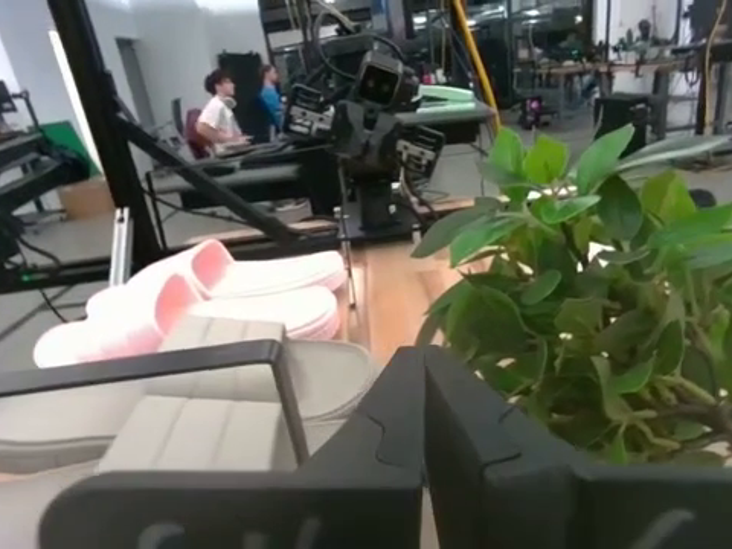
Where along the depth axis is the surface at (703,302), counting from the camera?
0.208m
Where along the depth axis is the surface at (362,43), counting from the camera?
0.598m
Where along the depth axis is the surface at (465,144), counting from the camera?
1.082m
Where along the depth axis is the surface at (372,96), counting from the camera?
0.572m
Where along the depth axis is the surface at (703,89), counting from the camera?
4.233m
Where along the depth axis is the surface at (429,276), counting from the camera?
0.622m
